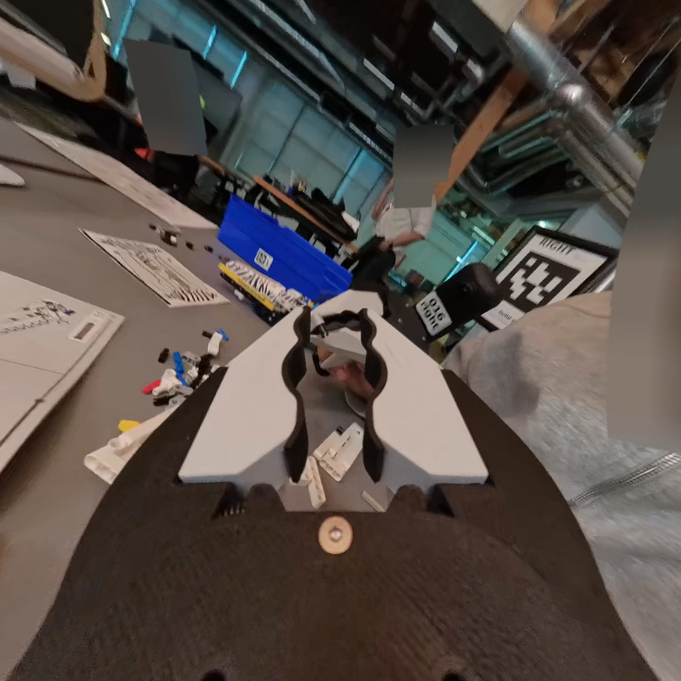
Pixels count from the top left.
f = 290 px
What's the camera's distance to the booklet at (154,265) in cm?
36.5
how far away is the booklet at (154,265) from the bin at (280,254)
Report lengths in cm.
28.3
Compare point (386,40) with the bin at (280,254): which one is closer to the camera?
bin at (280,254)
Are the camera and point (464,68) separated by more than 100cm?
yes
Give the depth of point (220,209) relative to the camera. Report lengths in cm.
430.5
